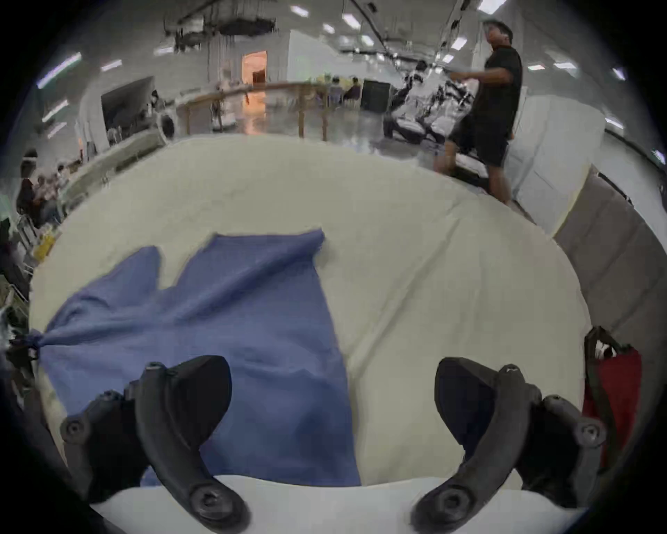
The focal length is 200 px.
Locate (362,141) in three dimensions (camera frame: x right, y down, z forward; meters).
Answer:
(0.409, -1.799, 2.445)

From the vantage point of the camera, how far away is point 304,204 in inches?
13.03

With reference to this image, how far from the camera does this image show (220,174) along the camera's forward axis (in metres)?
0.412

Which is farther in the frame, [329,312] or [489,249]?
[489,249]

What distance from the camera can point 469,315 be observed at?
210 millimetres

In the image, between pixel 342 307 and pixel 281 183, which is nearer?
pixel 342 307

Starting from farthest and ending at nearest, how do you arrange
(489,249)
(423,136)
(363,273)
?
(423,136)
(489,249)
(363,273)

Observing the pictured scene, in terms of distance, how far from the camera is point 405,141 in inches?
104.27

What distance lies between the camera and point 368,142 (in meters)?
2.468

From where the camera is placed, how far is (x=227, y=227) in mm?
276

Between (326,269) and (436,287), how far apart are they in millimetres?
147

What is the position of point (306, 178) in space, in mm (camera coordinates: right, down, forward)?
(-59, -196, 407)

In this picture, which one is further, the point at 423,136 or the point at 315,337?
the point at 423,136

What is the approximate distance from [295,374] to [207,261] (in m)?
0.179

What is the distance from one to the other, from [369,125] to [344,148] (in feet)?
13.391

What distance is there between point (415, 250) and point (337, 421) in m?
0.243

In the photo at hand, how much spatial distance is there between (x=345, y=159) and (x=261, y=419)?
0.602 m

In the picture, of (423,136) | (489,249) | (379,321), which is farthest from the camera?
(423,136)

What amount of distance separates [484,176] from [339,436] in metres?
2.141

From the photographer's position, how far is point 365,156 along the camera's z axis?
0.571 metres

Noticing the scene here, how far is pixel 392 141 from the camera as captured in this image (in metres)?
2.702

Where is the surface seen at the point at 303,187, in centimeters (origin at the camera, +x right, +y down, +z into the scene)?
(-6.1, -16.1, 37.5)

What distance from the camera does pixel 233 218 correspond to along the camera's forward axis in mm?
291
